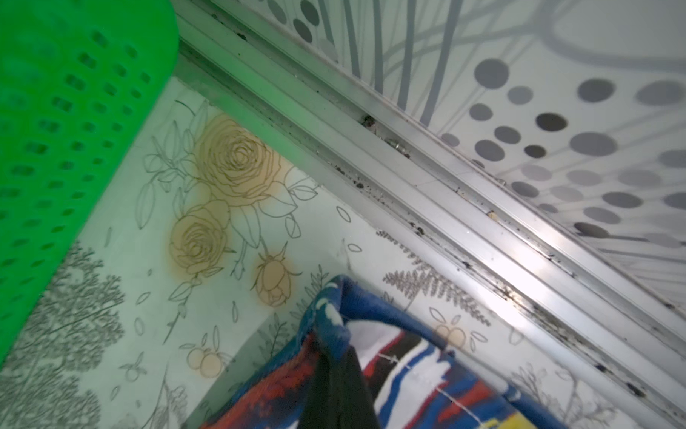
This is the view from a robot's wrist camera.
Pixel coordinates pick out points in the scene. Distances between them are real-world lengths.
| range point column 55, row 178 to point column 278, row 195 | 77 millimeters |
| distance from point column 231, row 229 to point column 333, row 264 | 50 millimeters |
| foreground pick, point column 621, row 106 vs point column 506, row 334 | Point column 621, row 106 |
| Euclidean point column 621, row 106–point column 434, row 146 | 89 millimeters |
